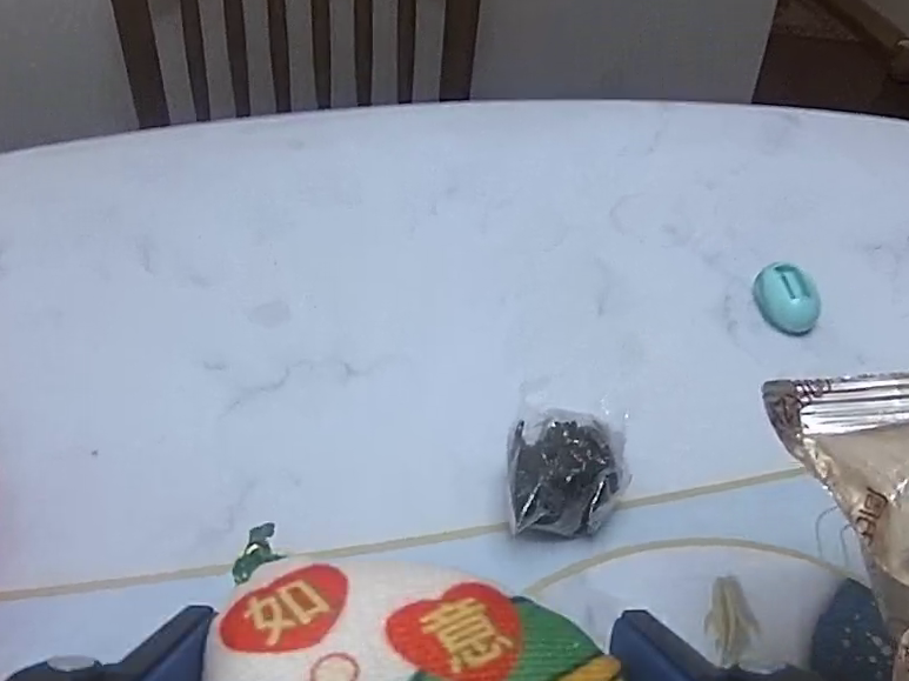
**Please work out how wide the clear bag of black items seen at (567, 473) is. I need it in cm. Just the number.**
4.5

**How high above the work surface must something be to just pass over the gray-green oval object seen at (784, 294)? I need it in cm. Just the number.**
2.1

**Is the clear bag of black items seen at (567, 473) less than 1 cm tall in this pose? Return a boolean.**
False

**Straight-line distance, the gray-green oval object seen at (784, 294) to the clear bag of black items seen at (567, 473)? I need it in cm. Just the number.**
16.8

